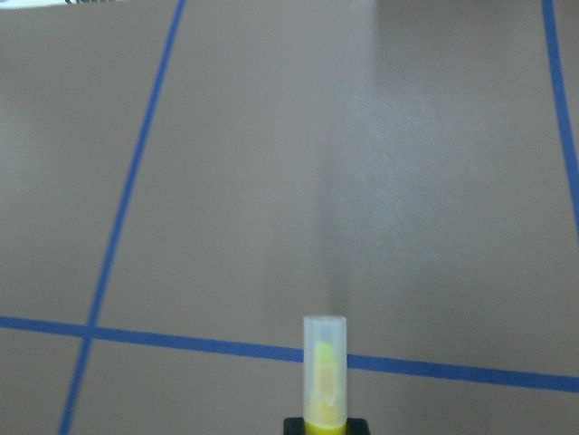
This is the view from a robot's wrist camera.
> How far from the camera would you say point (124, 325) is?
14.2 inches
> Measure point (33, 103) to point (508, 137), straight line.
20.3 inches
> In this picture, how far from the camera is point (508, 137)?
14.4 inches
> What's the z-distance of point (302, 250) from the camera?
14.1 inches
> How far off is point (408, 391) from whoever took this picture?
11.9 inches
